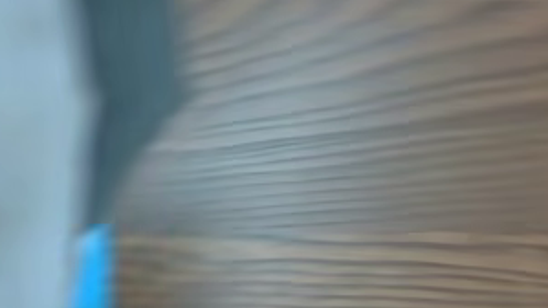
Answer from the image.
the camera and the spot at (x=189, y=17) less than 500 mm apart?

yes

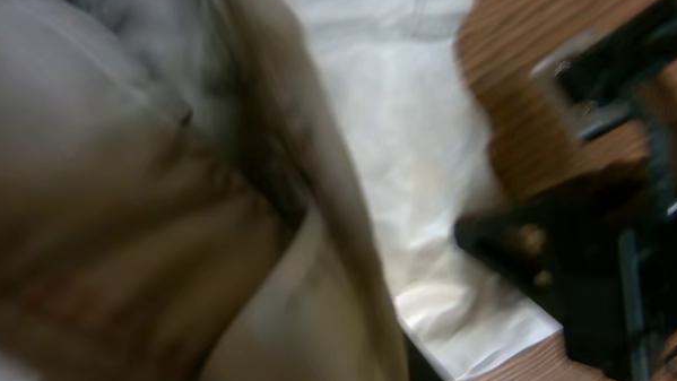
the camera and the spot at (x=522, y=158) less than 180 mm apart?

no

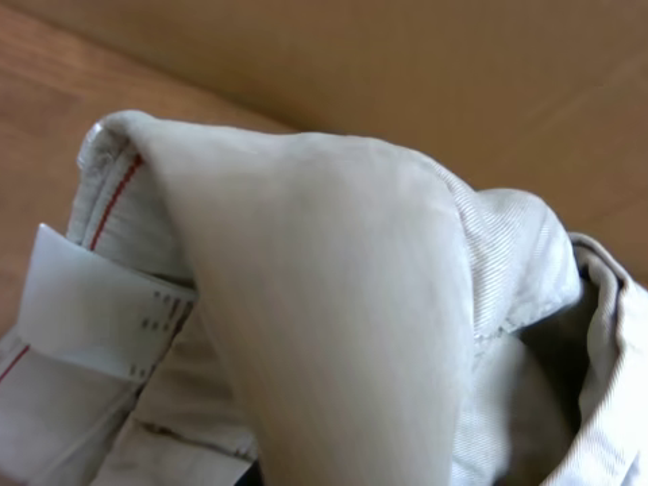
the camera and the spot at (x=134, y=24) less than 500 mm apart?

yes

